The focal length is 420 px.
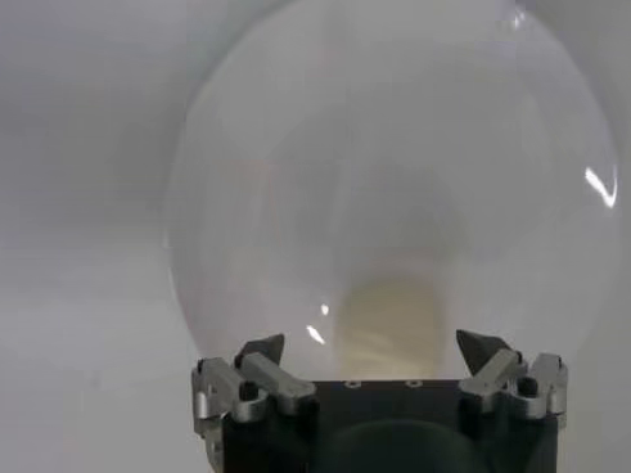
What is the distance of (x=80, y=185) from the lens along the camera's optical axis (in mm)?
261

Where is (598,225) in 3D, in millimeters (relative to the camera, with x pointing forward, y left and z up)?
(299, -213, 8)

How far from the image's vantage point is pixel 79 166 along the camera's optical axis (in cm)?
25.9

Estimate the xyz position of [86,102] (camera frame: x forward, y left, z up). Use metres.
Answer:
(0.256, 0.130, 0.077)

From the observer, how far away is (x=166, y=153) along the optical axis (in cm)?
26.5

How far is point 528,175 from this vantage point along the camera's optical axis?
296 millimetres

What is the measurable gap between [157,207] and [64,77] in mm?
86

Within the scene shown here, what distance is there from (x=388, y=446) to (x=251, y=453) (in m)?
0.043

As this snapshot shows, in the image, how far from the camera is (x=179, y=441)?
0.289m

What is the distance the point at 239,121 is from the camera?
0.853ft

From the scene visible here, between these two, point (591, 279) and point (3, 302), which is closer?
point (3, 302)

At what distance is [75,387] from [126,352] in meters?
0.037

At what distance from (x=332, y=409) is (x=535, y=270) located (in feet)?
0.748

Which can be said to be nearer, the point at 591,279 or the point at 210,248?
the point at 210,248

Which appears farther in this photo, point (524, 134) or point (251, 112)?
point (524, 134)

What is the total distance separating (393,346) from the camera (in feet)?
0.984

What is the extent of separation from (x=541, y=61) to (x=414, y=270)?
165 millimetres

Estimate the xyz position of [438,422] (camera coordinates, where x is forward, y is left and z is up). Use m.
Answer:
(0.140, -0.042, -0.063)

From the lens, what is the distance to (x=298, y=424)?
0.143m

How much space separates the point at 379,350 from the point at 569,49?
0.260 m

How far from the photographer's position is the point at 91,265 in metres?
0.267
